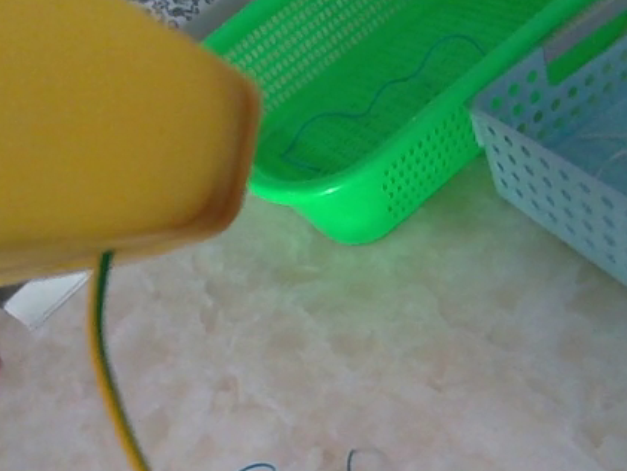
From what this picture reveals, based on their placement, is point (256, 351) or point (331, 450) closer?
point (331, 450)

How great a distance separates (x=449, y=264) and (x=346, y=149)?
6.21 inches

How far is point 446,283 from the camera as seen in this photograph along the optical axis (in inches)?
15.31

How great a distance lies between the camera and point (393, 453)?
0.33m

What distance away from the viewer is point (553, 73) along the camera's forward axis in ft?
1.30

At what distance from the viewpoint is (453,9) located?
1.924 ft

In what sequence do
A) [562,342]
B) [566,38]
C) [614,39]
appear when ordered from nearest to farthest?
[562,342] < [566,38] < [614,39]

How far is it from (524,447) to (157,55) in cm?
30.8

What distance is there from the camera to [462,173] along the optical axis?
448 millimetres

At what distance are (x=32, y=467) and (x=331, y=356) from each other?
0.24 m

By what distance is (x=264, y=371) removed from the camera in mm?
394

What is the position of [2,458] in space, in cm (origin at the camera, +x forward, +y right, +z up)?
(42.5, -23.9, -17.0)

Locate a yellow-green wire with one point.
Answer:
(115, 398)

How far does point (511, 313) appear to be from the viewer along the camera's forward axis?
358 mm

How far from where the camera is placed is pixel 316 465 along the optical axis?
0.34m

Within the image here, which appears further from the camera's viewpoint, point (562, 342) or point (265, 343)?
point (265, 343)

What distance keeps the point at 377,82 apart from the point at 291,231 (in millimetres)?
176

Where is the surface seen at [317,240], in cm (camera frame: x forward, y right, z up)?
(45.8, 0.3, -0.5)
